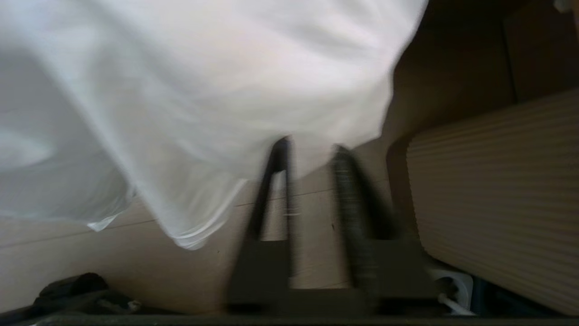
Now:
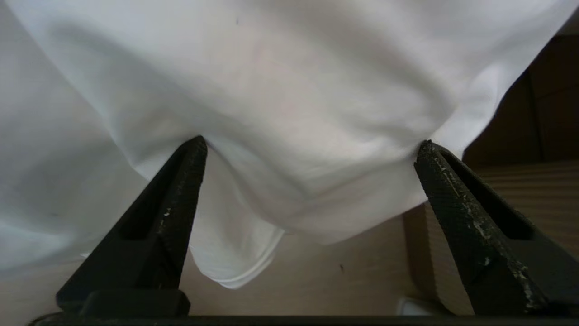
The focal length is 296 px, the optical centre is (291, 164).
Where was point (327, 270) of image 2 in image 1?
[319, 229]
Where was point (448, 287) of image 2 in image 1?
[428, 233]
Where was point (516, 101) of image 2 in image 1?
[492, 61]
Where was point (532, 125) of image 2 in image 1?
[508, 83]
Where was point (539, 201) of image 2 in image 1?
[499, 140]
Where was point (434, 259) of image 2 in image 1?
[415, 209]
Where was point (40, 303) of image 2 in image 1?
[52, 271]
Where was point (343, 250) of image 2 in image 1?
[333, 209]
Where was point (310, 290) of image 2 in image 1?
[304, 247]
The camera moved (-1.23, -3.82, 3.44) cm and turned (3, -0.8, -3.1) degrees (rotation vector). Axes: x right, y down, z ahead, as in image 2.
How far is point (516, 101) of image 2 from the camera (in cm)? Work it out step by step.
In image 1: (492, 61)
Lens distortion: small
Corrected for the turn = (492, 61) rotated by (-3, 0.8, 3.1) degrees = (500, 88)
Disparity in x = 500 - 516 = -16 px
Pixels from centre = 500 - 291 = 209 px
Depth = (focal length * move right - pixels from centre * move ahead) / disparity = (296 * (-1.23) - 209 * 3.44) / (-16) = (-364.08 - 718.96) / (-16) = -1083.04 / (-16) = 67.7 cm
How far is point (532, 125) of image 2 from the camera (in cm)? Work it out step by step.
In image 1: (508, 83)
Lens distortion: small
Corrected for the turn = (508, 83) rotated by (-3, 0.8, 3.1) degrees = (515, 111)
Disparity in x = 515 - 532 = -17 px
Pixels from centre = 515 - 291 = 224 px
Depth = (focal length * move right - pixels from centre * move ahead) / disparity = (296 * (-1.23) - 224 * 3.44) / (-17) = (-364.08 - 770.56) / (-17) = -1134.64 / (-17) = 66.7 cm
